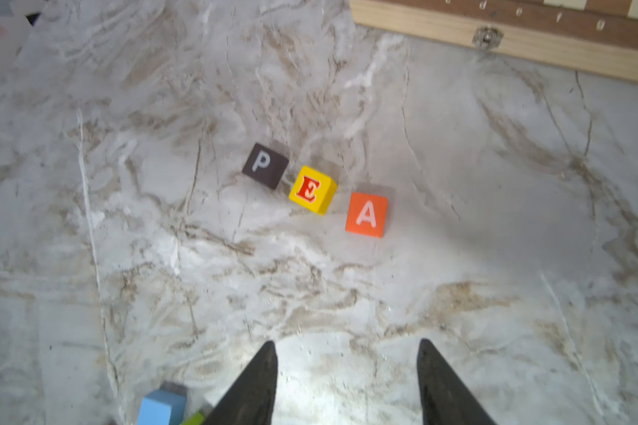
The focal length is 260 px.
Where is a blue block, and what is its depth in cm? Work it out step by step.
Pixel: (162, 405)
Opposite edges: (139, 412), (181, 420)
Apparent size = sqrt((181 - 139)**2 + (420 - 412)**2) = 43 px
Physical size ~ 3.4 cm
Depth = focal length * physical size / apparent size = 260 * 3.4 / 43 = 20.6 cm
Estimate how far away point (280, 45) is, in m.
0.259
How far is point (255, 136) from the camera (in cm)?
24.8
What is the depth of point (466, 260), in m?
0.194
